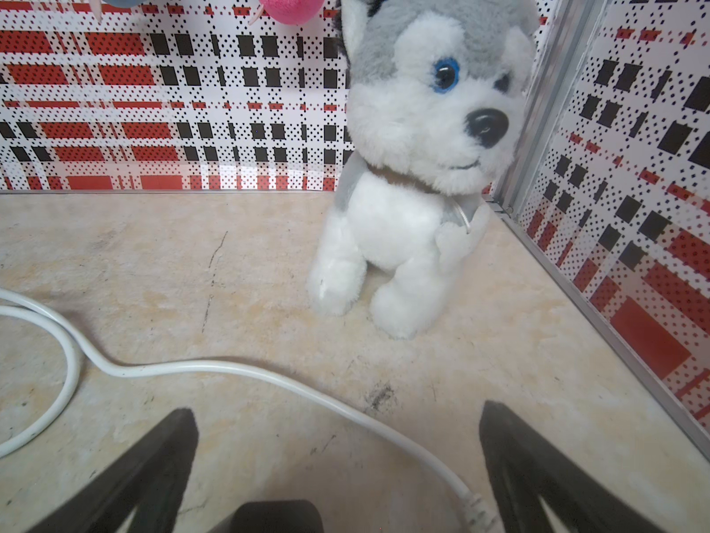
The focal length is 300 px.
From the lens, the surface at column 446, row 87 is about 15 centimeters away.
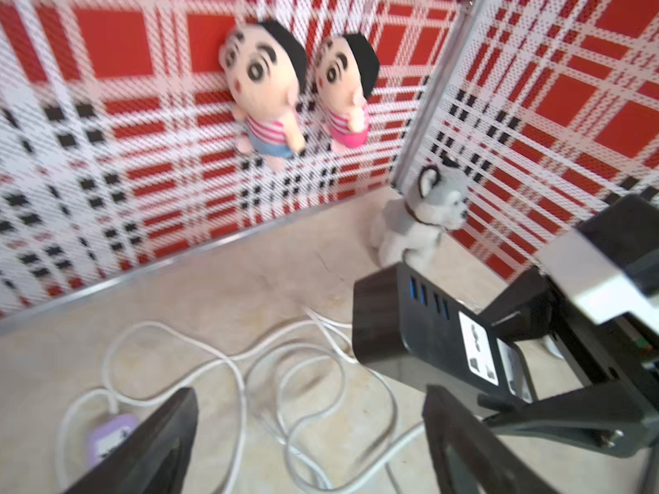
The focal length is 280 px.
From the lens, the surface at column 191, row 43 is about 35 centimeters away.
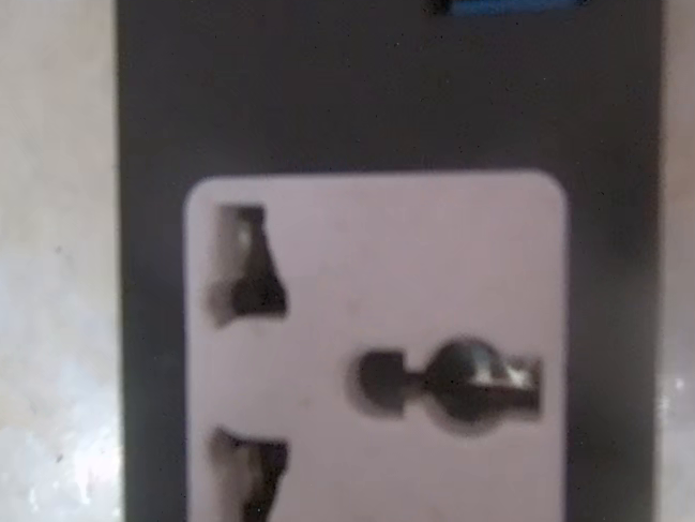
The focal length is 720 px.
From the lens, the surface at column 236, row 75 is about 7 centimeters away.
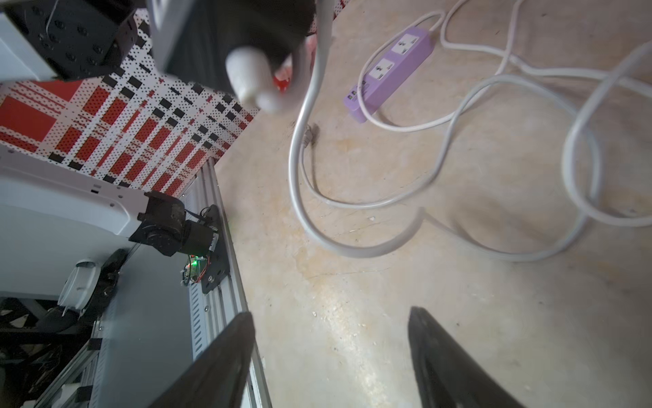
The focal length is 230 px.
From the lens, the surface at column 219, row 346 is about 7 centimeters away.
